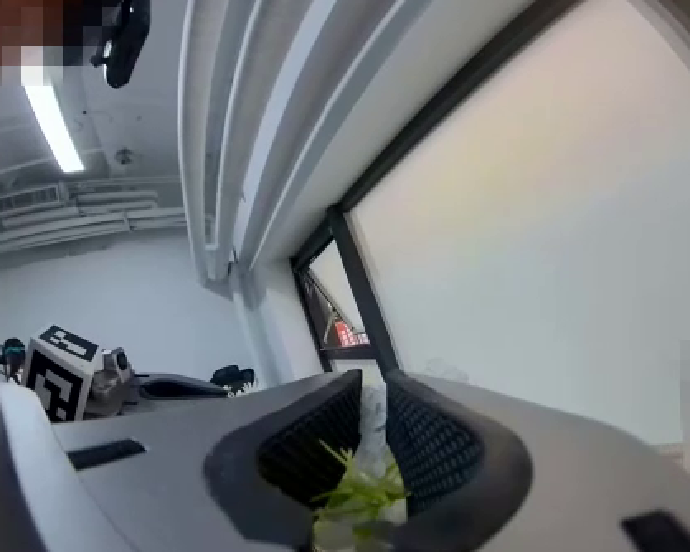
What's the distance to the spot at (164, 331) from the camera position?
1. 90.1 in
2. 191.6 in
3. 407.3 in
1
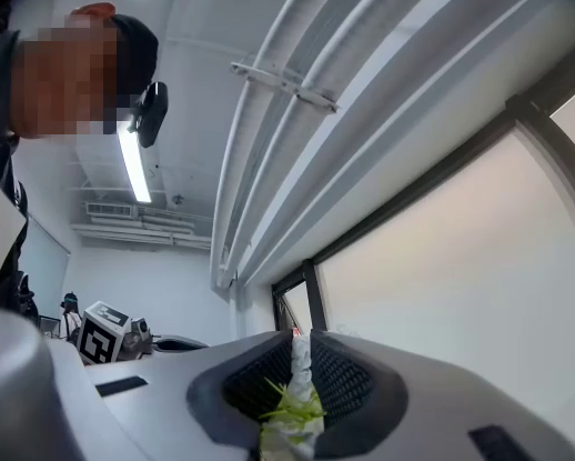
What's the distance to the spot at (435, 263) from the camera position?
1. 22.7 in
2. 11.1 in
1
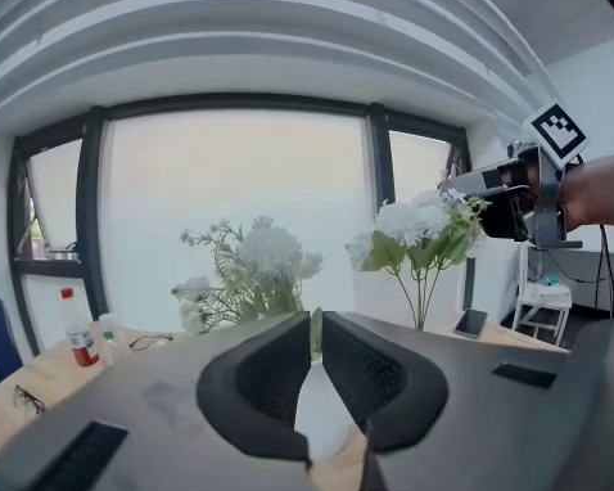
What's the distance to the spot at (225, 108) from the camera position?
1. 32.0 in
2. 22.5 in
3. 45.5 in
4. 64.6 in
1
